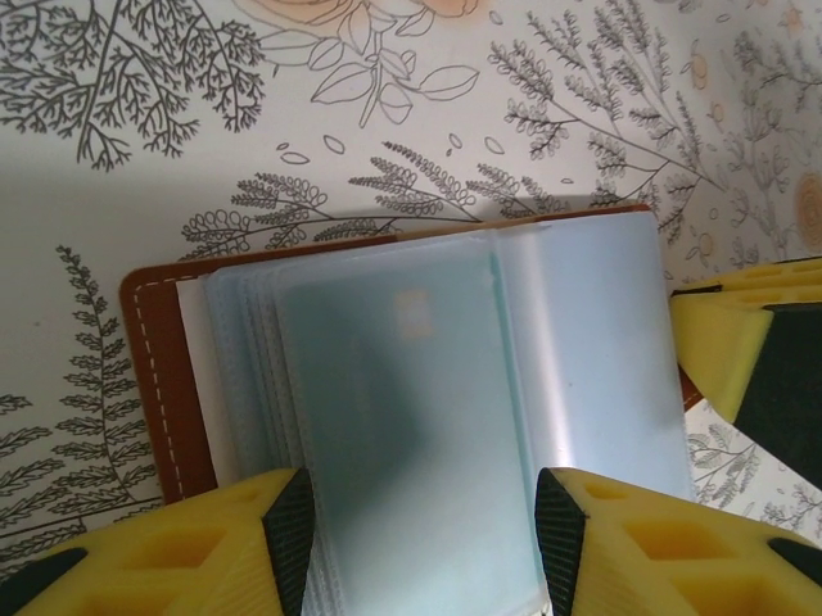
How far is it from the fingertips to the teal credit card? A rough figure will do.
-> 0.02 m
